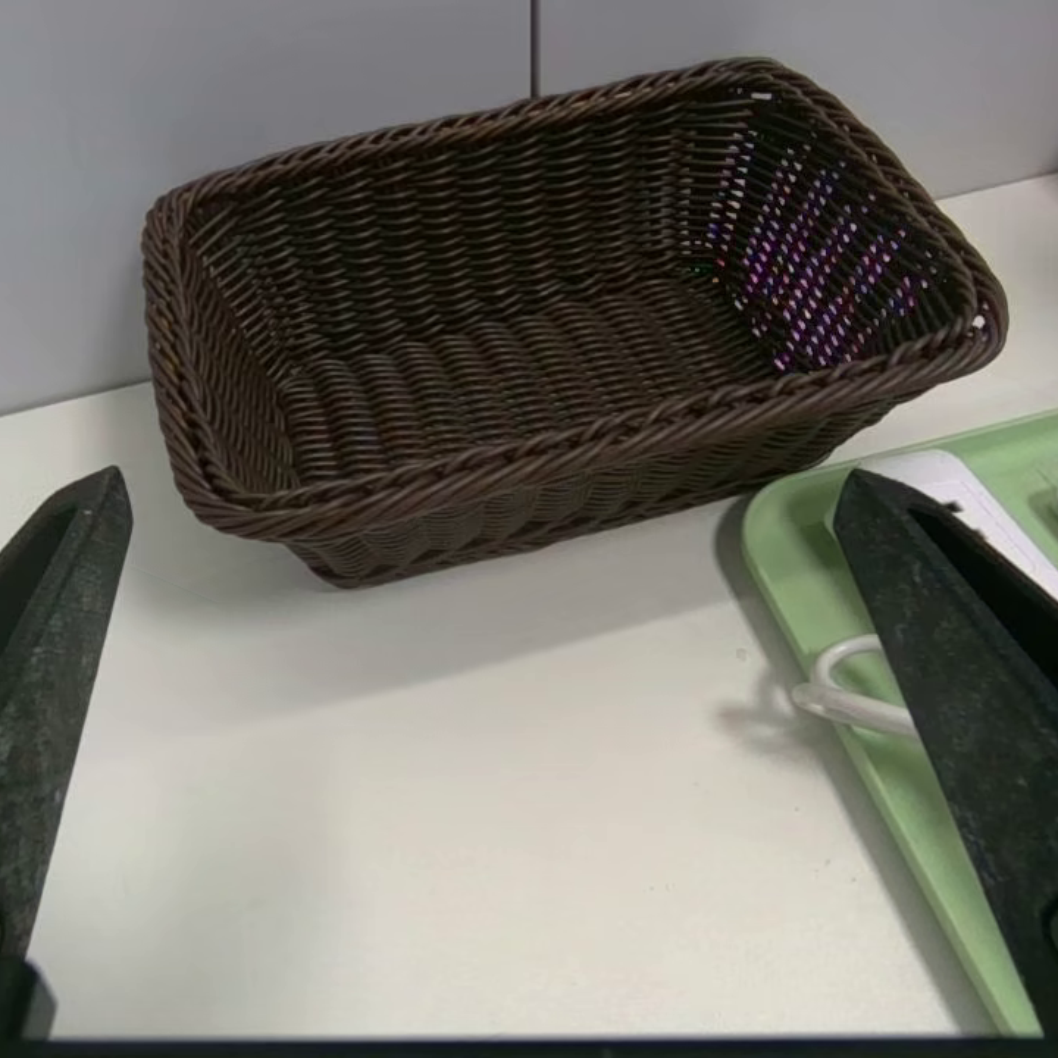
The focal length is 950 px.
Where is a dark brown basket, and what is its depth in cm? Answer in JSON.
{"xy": [534, 318], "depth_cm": 47.3}
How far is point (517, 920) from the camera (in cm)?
31.5
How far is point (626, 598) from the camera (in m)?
0.383
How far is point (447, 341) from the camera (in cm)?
47.1
